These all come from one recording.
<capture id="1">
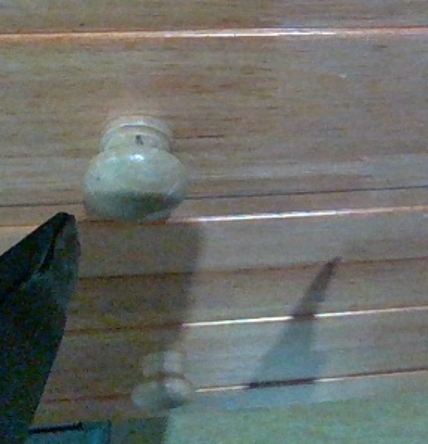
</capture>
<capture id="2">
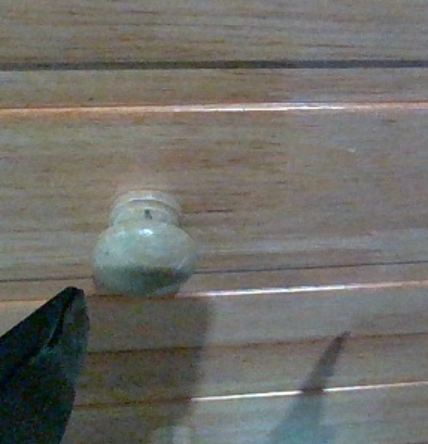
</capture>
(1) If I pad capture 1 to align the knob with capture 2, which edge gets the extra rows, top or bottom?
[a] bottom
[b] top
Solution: [b] top
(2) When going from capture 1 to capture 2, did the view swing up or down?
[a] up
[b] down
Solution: [a] up
